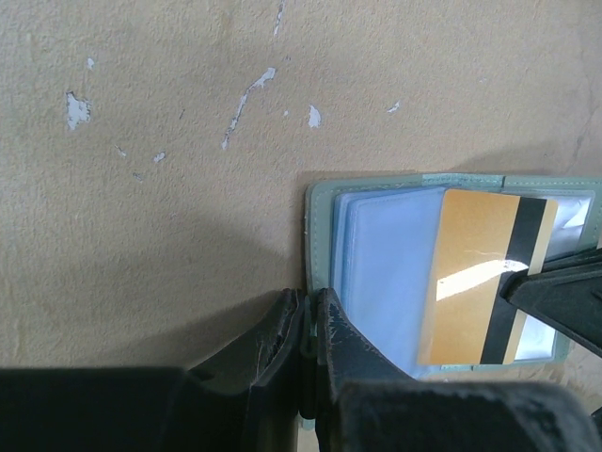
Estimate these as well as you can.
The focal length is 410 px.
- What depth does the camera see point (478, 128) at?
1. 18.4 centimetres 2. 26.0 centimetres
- 1
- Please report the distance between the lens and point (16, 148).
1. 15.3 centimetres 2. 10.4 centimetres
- 2
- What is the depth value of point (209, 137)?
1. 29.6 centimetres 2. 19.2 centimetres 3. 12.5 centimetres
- 3
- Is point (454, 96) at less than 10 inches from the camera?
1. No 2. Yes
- 2
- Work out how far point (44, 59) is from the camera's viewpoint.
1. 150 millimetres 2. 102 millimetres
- 2
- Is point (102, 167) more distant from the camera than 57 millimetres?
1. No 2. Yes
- 2
